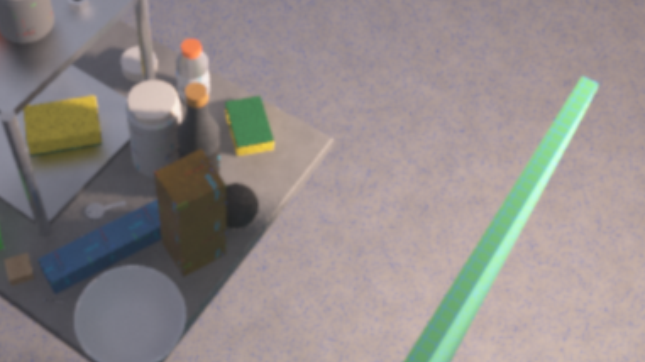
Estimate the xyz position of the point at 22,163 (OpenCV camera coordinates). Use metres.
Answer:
(-0.388, -0.022, 1.154)

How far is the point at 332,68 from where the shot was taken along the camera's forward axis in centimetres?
260.5

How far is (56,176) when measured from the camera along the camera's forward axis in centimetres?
135.8

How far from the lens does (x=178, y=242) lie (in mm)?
1229

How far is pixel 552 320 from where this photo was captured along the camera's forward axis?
224.5 centimetres

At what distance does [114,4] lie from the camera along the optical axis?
1191 millimetres

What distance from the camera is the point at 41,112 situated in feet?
4.505

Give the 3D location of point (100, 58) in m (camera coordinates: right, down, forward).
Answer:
(-0.374, -0.207, 1.507)

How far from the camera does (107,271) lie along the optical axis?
1.239 m

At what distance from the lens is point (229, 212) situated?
1306mm

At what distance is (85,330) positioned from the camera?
47.89 inches
